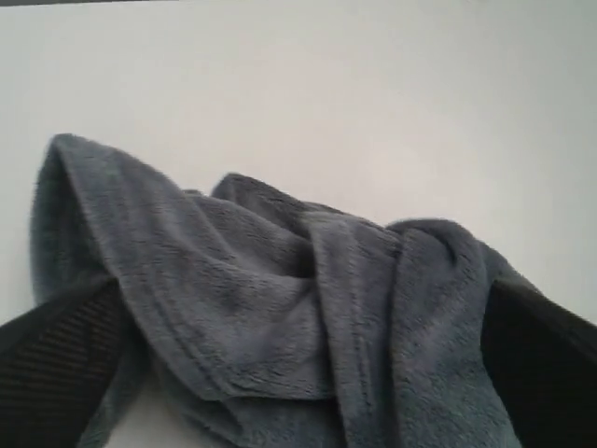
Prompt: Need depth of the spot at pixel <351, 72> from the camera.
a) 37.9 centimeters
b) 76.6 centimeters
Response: a)

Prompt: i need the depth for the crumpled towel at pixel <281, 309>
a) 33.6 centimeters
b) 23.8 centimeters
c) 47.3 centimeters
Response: b)

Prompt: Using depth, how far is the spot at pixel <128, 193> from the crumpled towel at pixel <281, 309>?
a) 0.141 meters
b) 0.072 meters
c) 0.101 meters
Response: c)

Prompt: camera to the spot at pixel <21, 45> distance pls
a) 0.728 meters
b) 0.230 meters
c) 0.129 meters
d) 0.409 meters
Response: d)

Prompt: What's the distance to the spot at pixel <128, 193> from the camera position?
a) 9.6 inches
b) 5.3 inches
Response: a)

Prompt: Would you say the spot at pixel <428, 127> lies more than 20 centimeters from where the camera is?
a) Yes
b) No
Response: a)

